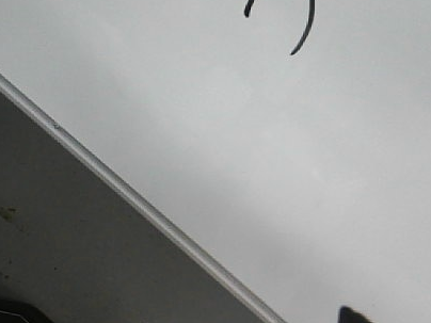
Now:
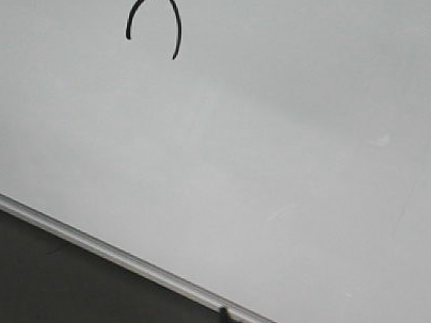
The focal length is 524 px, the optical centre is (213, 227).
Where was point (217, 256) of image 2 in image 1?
[275, 267]
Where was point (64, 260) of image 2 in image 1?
hidden
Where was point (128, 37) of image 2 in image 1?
[246, 15]
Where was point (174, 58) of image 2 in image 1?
[293, 53]
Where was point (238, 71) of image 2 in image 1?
[363, 93]
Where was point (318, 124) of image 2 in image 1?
out of view
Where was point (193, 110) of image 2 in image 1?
[296, 117]
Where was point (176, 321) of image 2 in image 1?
hidden
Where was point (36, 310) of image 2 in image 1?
[81, 214]
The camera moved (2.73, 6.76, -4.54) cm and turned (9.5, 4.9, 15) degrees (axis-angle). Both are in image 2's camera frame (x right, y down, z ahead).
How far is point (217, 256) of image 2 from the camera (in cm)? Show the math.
Same point in image 1: (275, 267)
Lens distortion: small
Corrected for the turn = (275, 267) rotated by (-9.5, -4.9, -15) degrees = (251, 343)
Disparity in y = 343 - 256 = 87 px
Pixels from centre = 343 - 227 = 116 px
Depth = (focal length · move down - pixels from centre · move ahead) / disparity = (524 · 6.76 - 116 · (-4.54)) / 87 = (3542.24 - (-526.64)) / 87 = 4068.88 / 87 = 46.8 cm
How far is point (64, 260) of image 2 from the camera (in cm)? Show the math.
Same point in image 1: hidden, so can't triangulate
Depth by eye ≈ 127.0 cm
